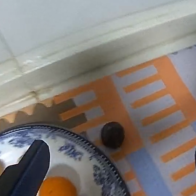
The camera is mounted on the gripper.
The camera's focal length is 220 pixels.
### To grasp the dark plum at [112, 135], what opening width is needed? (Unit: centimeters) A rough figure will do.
3

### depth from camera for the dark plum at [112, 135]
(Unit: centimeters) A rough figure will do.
23

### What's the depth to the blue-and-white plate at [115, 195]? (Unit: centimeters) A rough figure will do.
21

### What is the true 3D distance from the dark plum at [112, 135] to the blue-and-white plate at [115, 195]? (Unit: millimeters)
64

